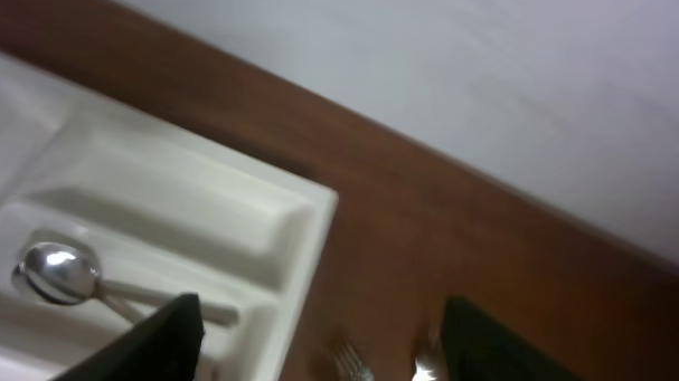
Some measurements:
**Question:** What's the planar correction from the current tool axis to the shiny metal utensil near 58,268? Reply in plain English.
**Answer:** Move the gripper 22.2 cm left and 12.6 cm down.

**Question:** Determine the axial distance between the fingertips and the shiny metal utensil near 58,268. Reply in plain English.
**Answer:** Roughly 17.4 cm ahead of the tips.

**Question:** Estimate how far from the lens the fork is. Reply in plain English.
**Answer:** Estimated at 35.9 cm.

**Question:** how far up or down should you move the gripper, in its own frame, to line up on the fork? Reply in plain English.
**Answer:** Just 24.4 cm down.

